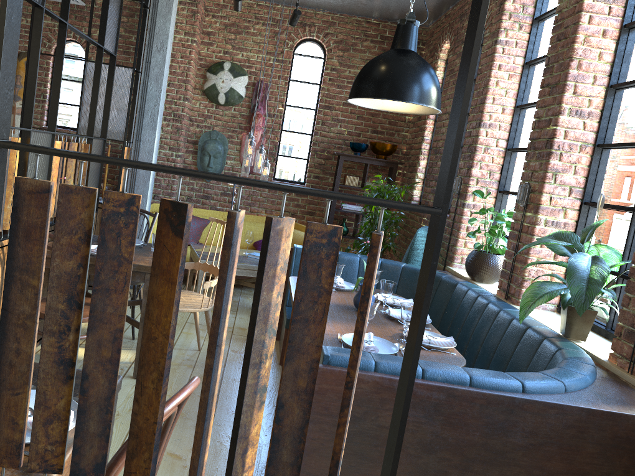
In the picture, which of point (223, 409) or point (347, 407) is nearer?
point (347, 407)

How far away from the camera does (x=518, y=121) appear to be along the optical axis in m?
4.53

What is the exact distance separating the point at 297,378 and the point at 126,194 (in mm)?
417

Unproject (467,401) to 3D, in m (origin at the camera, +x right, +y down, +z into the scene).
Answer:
(0.52, 0.57, 1.98)

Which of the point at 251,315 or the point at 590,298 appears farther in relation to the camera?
the point at 590,298

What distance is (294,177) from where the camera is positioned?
272 inches

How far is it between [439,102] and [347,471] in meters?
1.95

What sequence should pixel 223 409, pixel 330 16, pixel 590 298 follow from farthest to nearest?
pixel 330 16, pixel 223 409, pixel 590 298

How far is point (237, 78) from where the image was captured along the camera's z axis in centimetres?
642

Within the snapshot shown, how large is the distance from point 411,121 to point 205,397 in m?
6.25

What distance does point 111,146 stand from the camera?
6.53 metres

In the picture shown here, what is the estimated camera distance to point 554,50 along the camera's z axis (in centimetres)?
350

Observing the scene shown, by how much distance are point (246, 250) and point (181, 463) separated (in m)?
3.21

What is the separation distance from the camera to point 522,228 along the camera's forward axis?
140 inches

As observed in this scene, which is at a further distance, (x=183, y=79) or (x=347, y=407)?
(x=183, y=79)

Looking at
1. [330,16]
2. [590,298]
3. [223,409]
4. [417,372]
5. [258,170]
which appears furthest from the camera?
[330,16]

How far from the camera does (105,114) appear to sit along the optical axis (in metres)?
4.25

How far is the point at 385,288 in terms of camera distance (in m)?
3.33

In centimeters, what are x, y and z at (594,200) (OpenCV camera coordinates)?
(161, -22, 338)

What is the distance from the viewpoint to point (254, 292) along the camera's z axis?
888 millimetres

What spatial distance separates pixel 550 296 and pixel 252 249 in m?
4.25

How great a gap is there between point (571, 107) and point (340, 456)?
3.02m

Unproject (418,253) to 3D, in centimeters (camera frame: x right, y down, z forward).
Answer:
(83, 13, 466)
